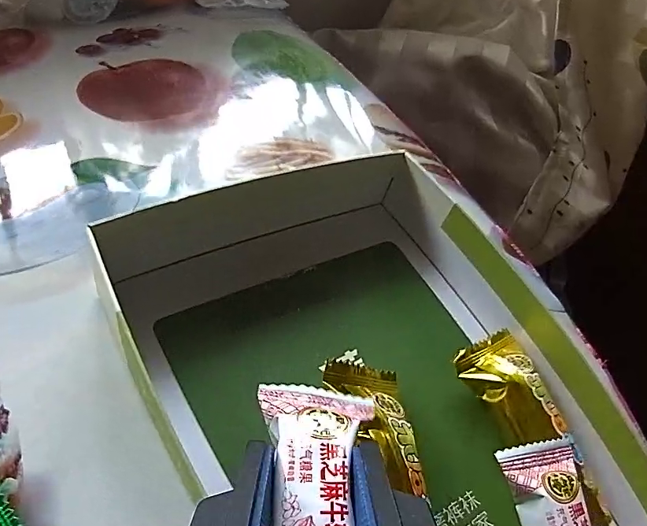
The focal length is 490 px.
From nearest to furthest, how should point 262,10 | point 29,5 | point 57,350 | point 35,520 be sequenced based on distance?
point 35,520 → point 57,350 → point 29,5 → point 262,10

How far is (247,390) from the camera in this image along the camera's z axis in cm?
16.4

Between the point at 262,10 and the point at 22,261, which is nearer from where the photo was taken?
the point at 22,261

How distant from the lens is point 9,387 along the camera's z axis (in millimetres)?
141

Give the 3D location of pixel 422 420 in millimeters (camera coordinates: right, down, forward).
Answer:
(38, 59, 173)

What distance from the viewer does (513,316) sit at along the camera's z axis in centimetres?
19.5

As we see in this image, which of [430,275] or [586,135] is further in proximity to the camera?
[586,135]

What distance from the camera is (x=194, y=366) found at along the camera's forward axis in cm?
16.4

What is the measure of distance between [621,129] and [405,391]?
0.500m

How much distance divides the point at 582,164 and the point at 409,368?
0.457 meters

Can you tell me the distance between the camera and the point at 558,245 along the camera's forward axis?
0.533 m

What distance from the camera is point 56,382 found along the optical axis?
0.148 metres

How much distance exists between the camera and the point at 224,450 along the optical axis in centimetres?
14.8

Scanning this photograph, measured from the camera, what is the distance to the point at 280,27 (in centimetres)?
37.9

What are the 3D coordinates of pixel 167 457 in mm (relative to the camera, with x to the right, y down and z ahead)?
(-51, 63, 143)

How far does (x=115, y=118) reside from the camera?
0.823 feet

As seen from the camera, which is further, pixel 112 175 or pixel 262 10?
pixel 262 10

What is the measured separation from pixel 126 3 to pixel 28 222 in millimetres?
252

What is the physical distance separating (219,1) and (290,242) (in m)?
0.254

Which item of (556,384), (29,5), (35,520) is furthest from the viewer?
(29,5)

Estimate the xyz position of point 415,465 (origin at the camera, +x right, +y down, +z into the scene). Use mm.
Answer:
(30, 64, 143)

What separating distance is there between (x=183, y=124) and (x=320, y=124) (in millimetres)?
82

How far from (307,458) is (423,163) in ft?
0.714
